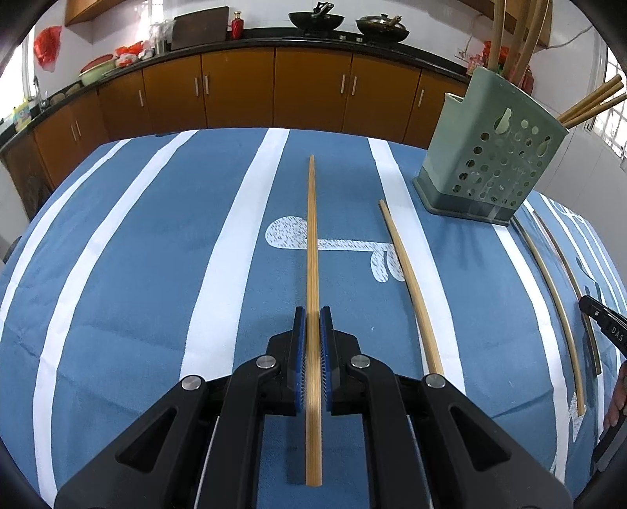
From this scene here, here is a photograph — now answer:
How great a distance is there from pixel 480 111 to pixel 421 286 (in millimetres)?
138

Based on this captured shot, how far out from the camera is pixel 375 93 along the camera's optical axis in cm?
102.6

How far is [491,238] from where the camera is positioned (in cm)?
19.4

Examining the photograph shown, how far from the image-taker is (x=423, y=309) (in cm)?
13.5

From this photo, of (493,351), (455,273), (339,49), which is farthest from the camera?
(339,49)

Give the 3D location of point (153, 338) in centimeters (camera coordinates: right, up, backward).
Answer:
(-9.0, -4.7, -10.9)

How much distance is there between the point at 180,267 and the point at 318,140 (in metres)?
0.22

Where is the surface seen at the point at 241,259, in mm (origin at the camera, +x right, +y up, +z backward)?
(-45, -3, -151)

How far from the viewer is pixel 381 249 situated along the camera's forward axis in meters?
0.17

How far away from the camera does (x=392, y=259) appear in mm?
163

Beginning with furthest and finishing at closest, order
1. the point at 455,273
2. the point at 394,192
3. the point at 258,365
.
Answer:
the point at 394,192, the point at 455,273, the point at 258,365

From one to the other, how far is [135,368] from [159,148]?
0.873 feet

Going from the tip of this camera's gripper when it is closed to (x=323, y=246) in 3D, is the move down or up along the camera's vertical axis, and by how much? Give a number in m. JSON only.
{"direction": "up", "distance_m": 0.040}

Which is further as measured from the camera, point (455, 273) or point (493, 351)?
point (455, 273)

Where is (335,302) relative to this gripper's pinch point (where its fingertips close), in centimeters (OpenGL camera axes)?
(1.3, 0.7, -0.7)

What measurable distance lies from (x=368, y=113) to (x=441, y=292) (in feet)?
4.16

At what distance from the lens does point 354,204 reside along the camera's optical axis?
0.20m

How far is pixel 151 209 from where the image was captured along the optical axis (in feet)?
0.57

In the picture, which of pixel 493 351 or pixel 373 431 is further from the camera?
pixel 493 351

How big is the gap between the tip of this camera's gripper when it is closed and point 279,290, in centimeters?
2.5

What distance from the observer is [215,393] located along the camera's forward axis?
64mm

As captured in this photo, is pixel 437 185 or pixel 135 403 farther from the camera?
pixel 437 185

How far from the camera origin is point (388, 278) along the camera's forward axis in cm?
15.2

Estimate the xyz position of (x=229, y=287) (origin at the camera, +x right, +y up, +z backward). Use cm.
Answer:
(-5.0, -2.0, -13.7)

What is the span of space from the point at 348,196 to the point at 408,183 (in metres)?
0.08

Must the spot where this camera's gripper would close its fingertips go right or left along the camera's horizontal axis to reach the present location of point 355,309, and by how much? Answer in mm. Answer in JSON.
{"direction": "right", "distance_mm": 25}

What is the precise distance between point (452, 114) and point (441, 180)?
60 mm
